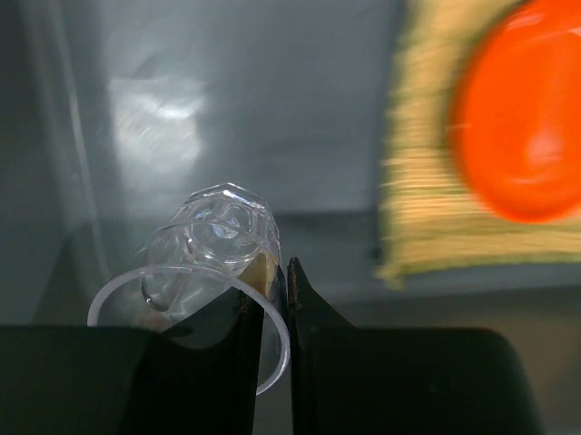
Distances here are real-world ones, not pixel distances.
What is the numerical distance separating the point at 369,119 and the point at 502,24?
0.325 ft

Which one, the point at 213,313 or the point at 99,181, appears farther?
the point at 99,181

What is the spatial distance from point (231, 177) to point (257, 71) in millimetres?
69

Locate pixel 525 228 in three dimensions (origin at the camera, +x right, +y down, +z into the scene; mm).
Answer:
(187, 6, 281)

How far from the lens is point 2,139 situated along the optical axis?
17.1 cm

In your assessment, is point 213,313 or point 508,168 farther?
point 508,168

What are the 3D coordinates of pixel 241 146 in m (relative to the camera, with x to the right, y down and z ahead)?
(-0.032, -0.049, 0.233)

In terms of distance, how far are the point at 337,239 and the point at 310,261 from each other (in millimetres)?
26

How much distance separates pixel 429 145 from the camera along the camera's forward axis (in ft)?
0.814

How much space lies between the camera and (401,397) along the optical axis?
30mm

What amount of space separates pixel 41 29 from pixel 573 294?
0.422 m

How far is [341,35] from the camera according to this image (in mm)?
219

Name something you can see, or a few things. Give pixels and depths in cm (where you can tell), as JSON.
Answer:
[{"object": "cup", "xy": [218, 236]}, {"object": "plate", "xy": [522, 118], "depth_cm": 24.3}]

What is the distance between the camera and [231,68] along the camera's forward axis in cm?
21.6

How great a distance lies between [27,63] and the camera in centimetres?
18.4

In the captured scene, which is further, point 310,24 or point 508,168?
point 508,168

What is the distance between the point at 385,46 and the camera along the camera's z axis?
0.737 feet

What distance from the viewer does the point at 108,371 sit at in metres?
0.031
